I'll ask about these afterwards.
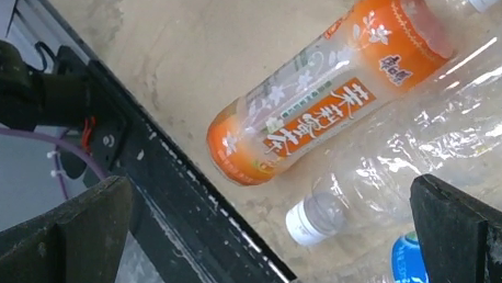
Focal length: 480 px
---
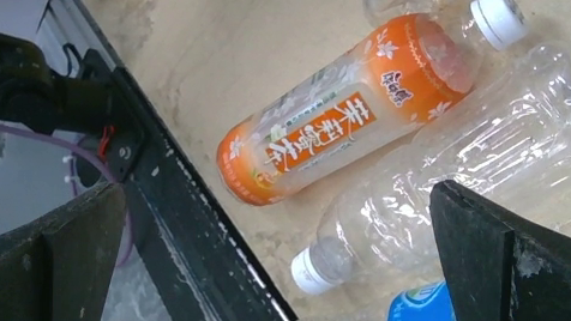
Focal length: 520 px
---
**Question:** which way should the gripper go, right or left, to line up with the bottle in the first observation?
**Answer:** Right.

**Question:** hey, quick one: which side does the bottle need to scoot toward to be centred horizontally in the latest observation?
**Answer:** Left.

